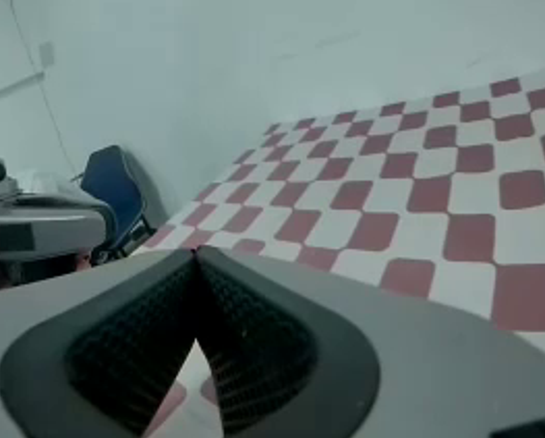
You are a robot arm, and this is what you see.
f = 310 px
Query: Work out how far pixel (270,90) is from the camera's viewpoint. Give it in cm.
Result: About 96.3 cm.
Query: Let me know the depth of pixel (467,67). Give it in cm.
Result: About 66.0 cm.
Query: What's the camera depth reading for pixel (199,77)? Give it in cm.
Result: About 106.3 cm.
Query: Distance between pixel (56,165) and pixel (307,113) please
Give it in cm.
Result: About 179.2 cm.
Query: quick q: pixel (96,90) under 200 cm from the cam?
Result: Yes.
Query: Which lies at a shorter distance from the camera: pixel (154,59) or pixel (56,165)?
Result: Pixel (154,59).
